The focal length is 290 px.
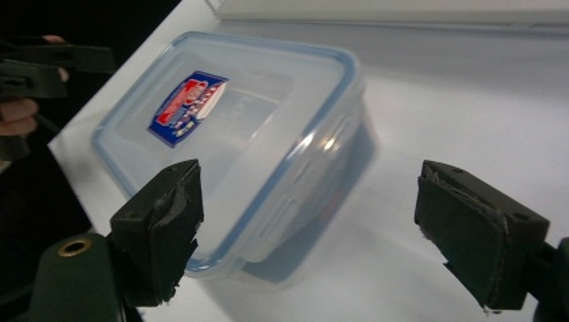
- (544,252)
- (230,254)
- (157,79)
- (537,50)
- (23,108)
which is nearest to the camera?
(544,252)

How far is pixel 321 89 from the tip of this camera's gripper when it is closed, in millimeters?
48

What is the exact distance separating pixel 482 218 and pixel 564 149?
111 millimetres

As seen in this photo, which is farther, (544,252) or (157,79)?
(157,79)

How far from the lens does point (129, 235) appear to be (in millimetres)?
60

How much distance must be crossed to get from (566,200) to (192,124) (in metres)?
0.186

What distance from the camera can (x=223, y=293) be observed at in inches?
7.28

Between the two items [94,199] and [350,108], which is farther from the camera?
[94,199]

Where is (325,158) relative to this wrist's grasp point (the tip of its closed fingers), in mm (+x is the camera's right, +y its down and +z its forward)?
(9, -9, 16)

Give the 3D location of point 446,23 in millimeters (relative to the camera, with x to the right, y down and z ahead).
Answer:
(114, -97, 202)

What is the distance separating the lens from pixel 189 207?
7.9 centimetres

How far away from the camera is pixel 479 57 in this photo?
0.589 ft

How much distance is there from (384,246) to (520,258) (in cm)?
9.5

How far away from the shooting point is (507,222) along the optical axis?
62 mm

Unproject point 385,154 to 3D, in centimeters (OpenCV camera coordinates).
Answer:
(6.3, -0.4, 17.9)

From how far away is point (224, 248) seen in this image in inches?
4.45

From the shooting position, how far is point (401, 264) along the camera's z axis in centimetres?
14.6

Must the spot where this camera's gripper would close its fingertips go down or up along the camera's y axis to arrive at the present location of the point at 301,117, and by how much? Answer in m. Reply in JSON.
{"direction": "up", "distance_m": 0.028}

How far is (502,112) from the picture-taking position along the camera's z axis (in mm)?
157

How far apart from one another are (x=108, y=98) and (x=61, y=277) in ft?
1.521

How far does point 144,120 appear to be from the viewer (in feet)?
0.645

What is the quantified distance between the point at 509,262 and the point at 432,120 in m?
0.128

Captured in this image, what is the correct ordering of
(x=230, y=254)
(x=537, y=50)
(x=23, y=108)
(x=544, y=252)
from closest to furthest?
1. (x=544, y=252)
2. (x=230, y=254)
3. (x=537, y=50)
4. (x=23, y=108)

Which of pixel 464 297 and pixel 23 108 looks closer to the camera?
pixel 464 297

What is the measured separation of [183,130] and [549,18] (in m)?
0.215

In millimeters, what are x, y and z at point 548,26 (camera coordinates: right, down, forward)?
(150, -77, 164)

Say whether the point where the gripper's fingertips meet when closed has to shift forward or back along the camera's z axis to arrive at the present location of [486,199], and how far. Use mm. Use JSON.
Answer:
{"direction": "back", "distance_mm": 42}
